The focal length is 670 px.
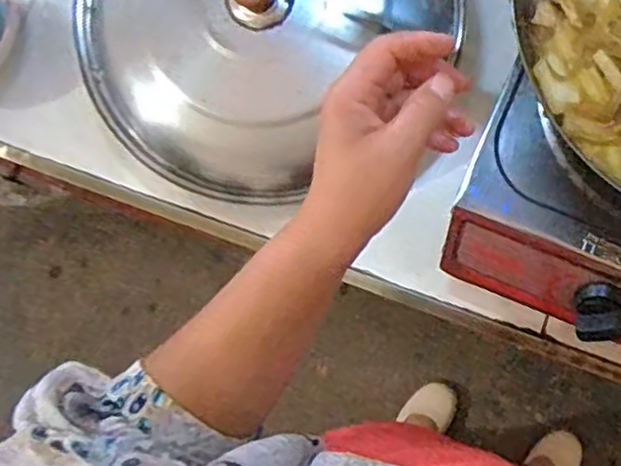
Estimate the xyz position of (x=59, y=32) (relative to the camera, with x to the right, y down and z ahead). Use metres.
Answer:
(-0.244, -0.212, 0.790)

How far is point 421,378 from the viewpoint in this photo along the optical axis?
136.4 centimetres

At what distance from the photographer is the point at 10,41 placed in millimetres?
752

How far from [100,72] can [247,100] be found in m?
0.158

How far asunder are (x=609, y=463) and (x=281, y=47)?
105.0 cm

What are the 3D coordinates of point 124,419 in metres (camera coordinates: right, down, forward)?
(-0.091, 0.099, 0.402)

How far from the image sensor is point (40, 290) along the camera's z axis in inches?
66.10

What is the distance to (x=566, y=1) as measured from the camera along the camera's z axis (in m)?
0.450

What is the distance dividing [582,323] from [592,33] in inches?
9.11

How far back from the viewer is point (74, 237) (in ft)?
5.370

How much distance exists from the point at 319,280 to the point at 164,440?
117mm

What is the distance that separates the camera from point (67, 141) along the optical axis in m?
0.774

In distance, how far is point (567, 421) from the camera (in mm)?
1249

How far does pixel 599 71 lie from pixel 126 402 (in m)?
0.358

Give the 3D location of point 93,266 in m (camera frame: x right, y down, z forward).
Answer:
(-0.446, 0.069, 1.677)

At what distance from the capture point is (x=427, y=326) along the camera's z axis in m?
1.367

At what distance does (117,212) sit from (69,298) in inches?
8.82

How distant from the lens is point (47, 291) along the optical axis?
5.514 ft
